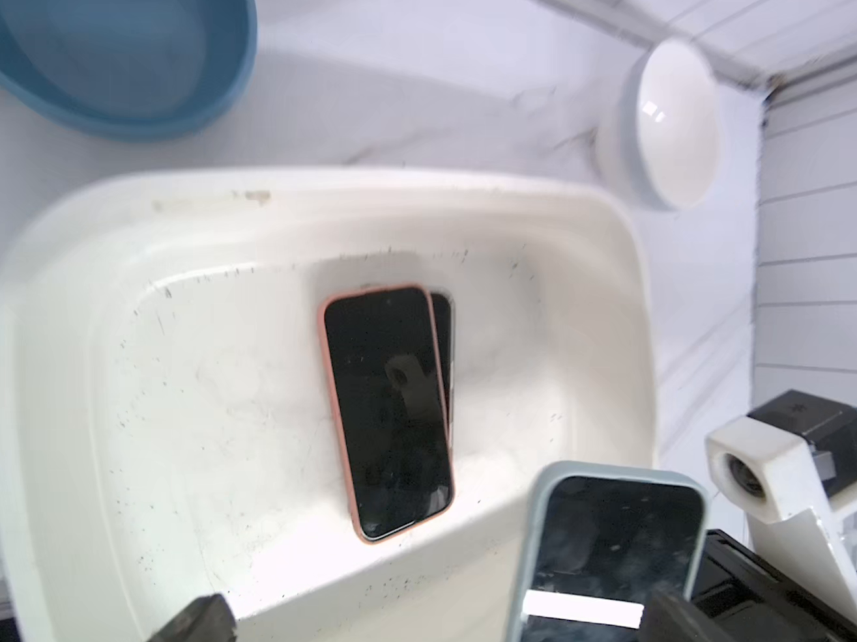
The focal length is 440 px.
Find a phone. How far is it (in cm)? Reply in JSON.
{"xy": [377, 327], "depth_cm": 27.0}
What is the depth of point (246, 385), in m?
0.252
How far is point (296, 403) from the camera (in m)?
0.268
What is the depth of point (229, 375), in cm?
24.7
